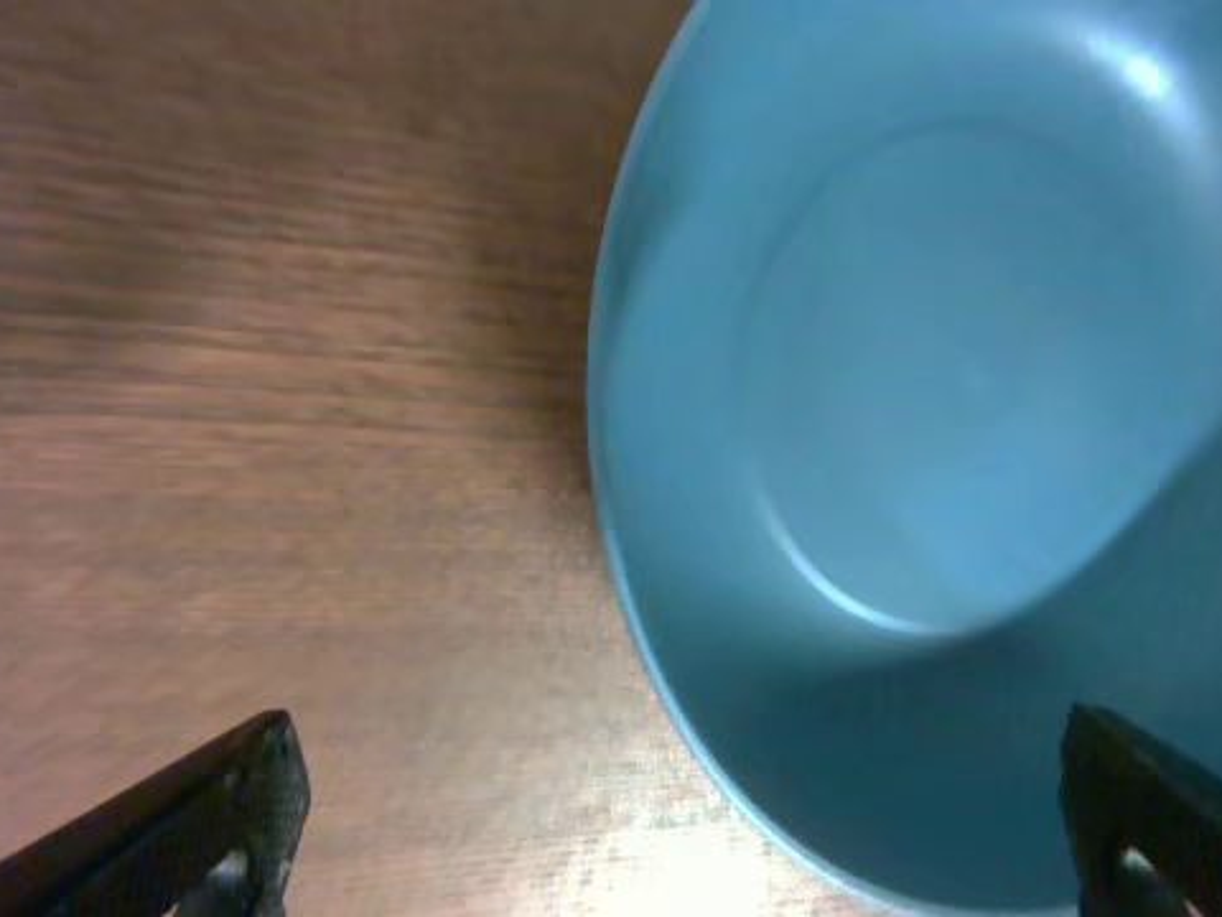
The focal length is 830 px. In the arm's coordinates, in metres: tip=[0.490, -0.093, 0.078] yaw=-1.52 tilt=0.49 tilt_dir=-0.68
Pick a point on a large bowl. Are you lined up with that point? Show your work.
Large bowl: pixel (1039, 327)
Where the gripper would land: (535, 598)
Error right in the image ≈ 0.125 m
Error up in the image ≈ 0.059 m
Image right, in the arm's axes = (cos(yaw), sin(yaw)) = (cos(-1.52), sin(-1.52)) = (0.051, -0.999)
Image up, in the arm's axes = (-sin(yaw), cos(yaw)) = (0.999, 0.051)
Move = error right * image right + error up * image up = 0.125 * (0.051, -0.999) + 0.059 * (0.999, 0.051) = (0.065, -0.122) m
New position = tip + move = (0.490, -0.093) + (0.065, -0.122) = (0.555, -0.215) m
Distance to move = sqrt(0.065^2 + (-0.122)^2) = 0.138 m
Lined up (within 0.02 m)? 0.138 >= 0.02, so no
